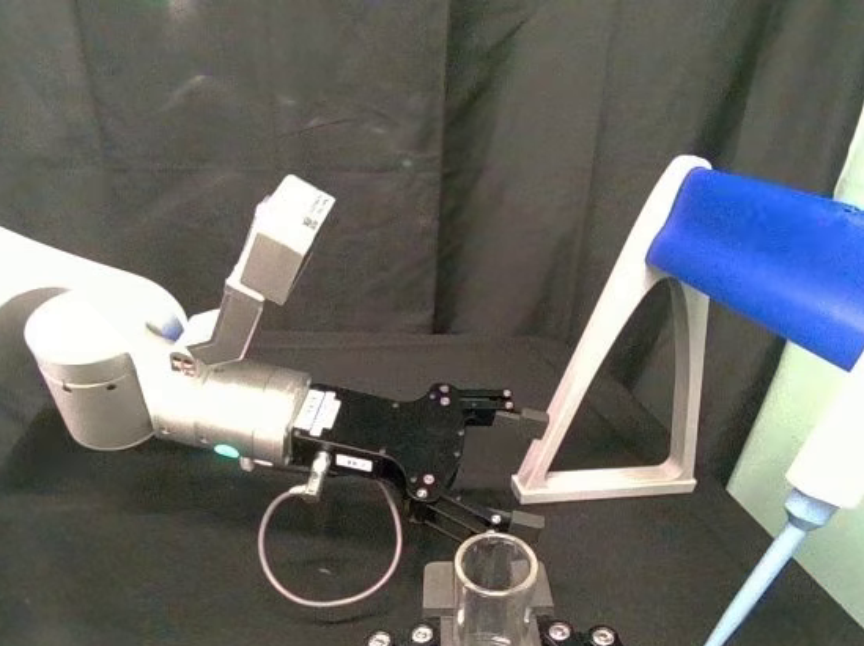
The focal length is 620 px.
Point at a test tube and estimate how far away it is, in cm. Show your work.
Pixel: (493, 565)
Opposite edges: (455, 618), (531, 618)
Span in the image = 531 - 455 = 76 px
True span ≈ 1.6 cm
Depth = focal length × true span / span in the image = 620 × 1.6 / 76 = 13.1 cm
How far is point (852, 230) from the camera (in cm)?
29.3
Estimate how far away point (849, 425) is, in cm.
24.4
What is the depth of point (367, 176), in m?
0.722
